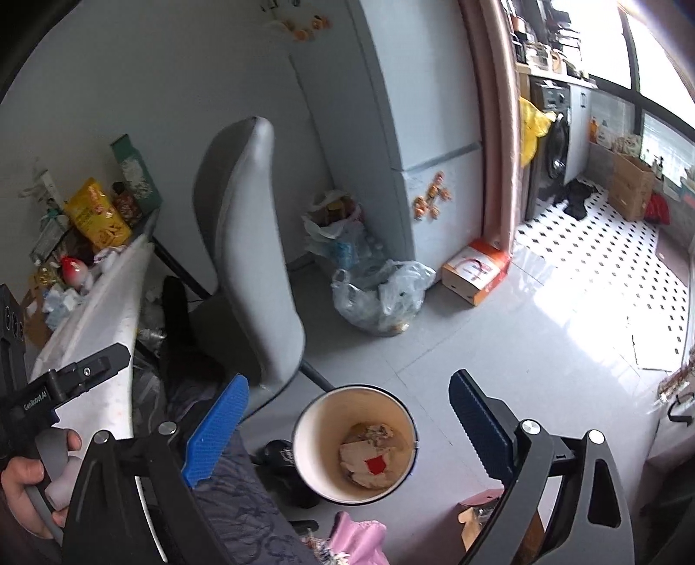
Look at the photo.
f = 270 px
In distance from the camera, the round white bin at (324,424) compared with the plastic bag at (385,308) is closer.
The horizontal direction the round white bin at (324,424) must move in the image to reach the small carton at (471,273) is right.
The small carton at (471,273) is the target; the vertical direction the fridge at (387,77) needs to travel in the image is down.
